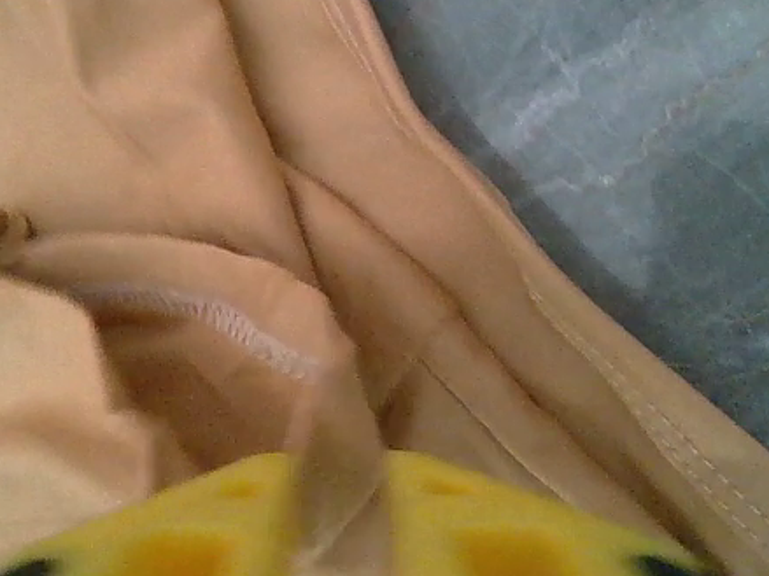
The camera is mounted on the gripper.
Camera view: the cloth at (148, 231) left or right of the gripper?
left
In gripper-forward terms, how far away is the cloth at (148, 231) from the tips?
around 6.5 cm
